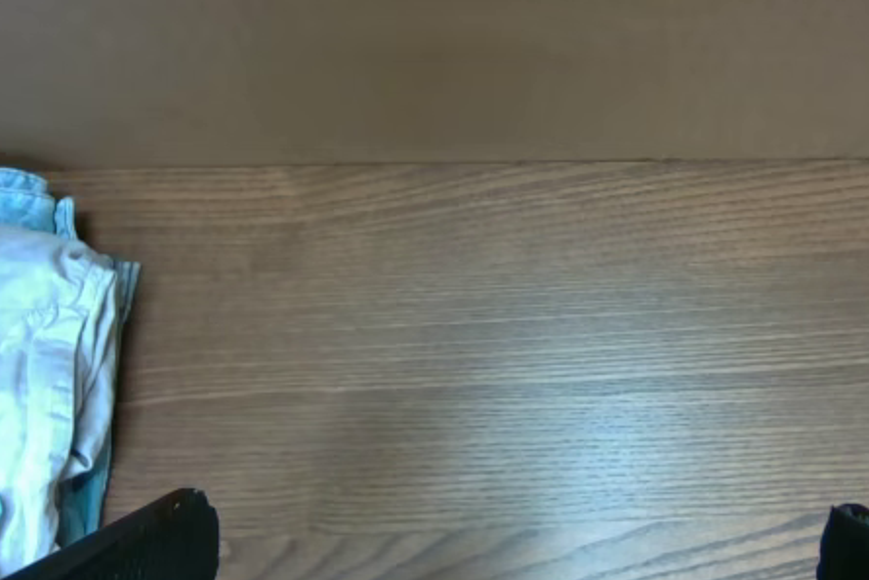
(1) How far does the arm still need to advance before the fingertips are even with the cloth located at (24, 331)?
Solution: 22 centimeters
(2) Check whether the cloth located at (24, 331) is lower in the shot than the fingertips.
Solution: No
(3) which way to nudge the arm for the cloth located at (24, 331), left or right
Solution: Left
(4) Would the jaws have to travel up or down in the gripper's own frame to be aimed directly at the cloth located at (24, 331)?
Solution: Down
